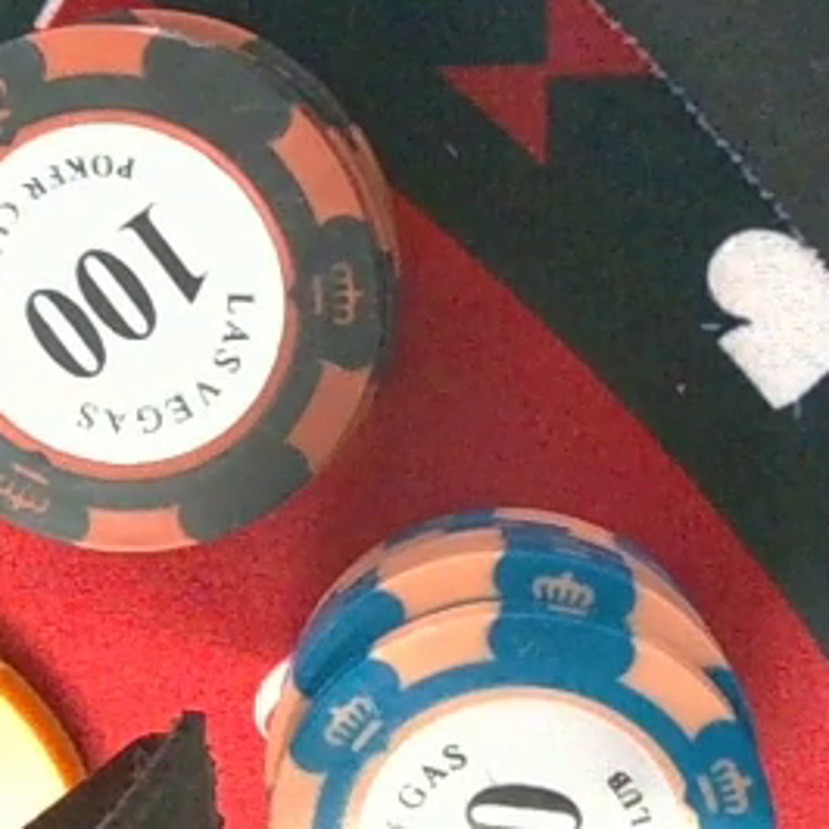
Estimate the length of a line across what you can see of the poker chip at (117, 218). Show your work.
Physical span: about 4.0 cm
Opposite edges: (87, 22), (168, 546)
Span in pixels = sqrt((168 - 87)^2 + (546 - 22)^2) = 530 px
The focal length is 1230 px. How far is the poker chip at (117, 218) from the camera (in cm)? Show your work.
Depth = focal length * physical span / span in pixels = 1230 * 4.0 / 530 = 9.3 cm
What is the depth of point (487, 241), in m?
0.103
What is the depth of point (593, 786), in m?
0.094
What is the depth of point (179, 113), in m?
0.089
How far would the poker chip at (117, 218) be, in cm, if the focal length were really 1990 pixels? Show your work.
Depth = focal length * physical span / span in pixels = 1990 * 4.0 / 530 = 15.0 cm
